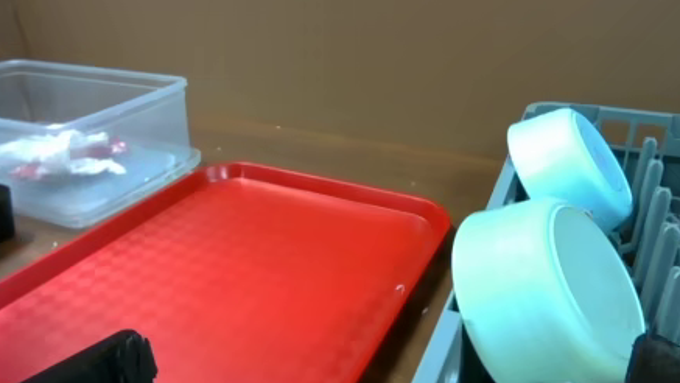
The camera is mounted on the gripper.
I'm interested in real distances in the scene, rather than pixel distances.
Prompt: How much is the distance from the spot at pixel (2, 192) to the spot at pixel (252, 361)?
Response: 331 mm.

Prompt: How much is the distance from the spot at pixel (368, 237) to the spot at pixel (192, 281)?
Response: 157 mm.

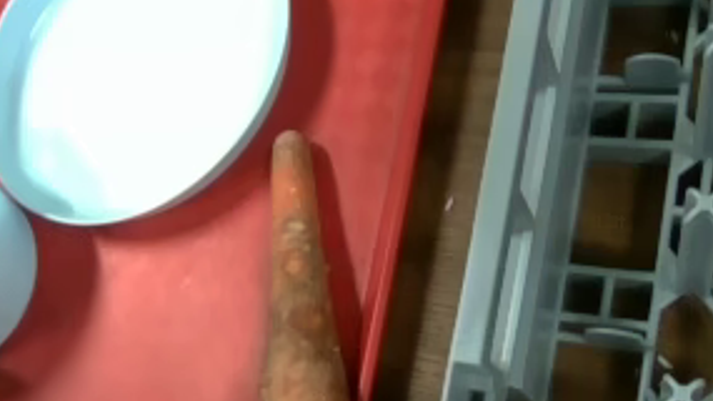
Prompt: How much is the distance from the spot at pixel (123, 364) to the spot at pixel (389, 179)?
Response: 153 mm.

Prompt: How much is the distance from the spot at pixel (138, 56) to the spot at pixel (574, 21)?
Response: 241 mm.

